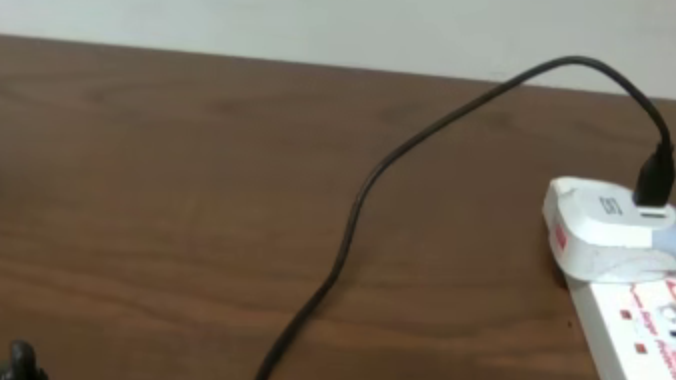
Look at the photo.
1. Check whether the distance from the camera to pixel (x=75, y=17) exceeds 100 cm. Write 1 for yes and 0 for no.
0
2. Pixel (x=71, y=75) — depth, in cm? Reply in plain English.
The distance between the camera and pixel (x=71, y=75) comes out to 56.4 cm.
3. Please identify which of pixel (x=329, y=31) and pixel (x=355, y=165) is nearest the camera. Reply in plain English.
Comparing how far pixel (x=329, y=31) and pixel (x=355, y=165) are from the camera, the nearer is pixel (x=355, y=165).
